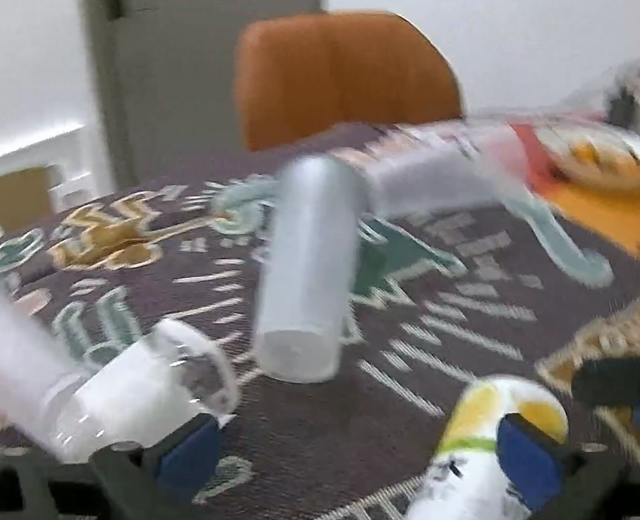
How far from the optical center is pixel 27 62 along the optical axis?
132.2 cm

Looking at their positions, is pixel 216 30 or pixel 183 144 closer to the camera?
pixel 216 30

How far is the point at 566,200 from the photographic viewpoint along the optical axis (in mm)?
528

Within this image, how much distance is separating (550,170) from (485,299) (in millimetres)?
323

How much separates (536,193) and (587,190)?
0.255ft

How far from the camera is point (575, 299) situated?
0.358 meters

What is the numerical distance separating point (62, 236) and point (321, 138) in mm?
358

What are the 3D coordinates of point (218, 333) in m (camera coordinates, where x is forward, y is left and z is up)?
(0.350, 0.073, -0.052)

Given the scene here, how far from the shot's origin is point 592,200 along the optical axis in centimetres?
52.9

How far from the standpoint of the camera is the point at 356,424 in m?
0.280

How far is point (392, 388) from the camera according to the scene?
0.303 meters

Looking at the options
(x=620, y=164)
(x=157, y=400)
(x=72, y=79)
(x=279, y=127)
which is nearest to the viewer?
(x=157, y=400)

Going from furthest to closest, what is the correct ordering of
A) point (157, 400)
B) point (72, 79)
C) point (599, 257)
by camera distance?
1. point (72, 79)
2. point (599, 257)
3. point (157, 400)

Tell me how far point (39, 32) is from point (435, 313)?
156.3 cm

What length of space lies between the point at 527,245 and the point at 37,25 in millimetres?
1568

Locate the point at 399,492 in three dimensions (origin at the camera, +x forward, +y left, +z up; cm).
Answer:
(24.0, -4.1, -12.1)

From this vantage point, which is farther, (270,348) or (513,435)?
(270,348)

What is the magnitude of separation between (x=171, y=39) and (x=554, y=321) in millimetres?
1577

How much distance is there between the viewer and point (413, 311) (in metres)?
0.360

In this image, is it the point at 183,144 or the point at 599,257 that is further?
the point at 183,144

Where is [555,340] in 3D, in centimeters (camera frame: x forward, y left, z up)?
(32.4, -16.7, -5.5)

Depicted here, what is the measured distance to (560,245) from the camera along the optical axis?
0.410 m

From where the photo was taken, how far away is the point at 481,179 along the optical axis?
17.86 inches
